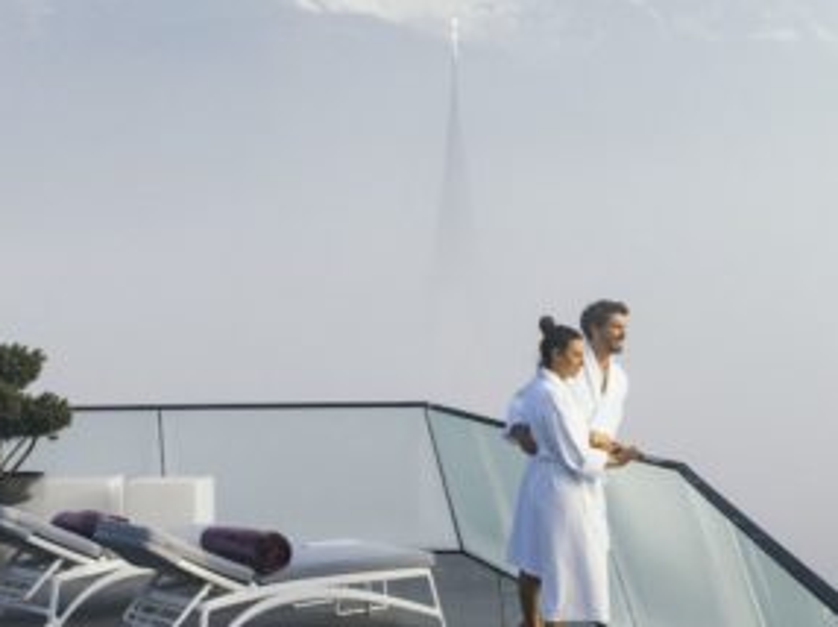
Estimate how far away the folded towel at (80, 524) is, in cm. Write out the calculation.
Edges: (50, 520), (110, 515)
Physical span: about 28.6 cm
Apparent span = sqrt((110 - 50)^2 + (520 - 515)^2) = 60 px
Focal length: about 2150 px
Depth = focal length * physical span / apparent span = 2150 * 28.6 / 60 = 1024.8 cm
